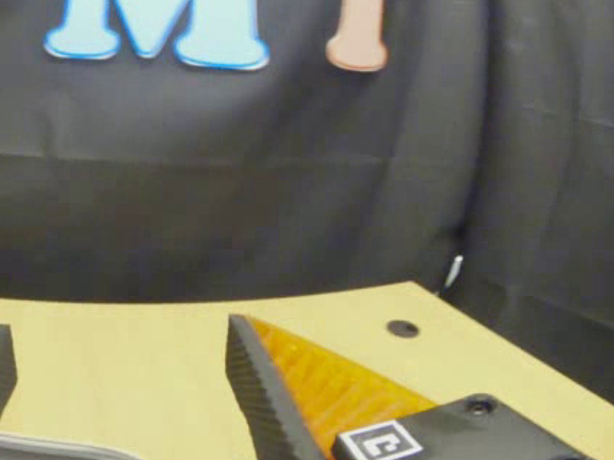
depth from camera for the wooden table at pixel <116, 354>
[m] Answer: About 0.517 m
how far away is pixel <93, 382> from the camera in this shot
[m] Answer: About 0.456 m
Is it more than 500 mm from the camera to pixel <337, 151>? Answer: Yes
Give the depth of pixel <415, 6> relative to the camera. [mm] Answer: About 940 mm
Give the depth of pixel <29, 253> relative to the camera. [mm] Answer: About 720 mm
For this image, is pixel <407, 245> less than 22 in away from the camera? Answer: No
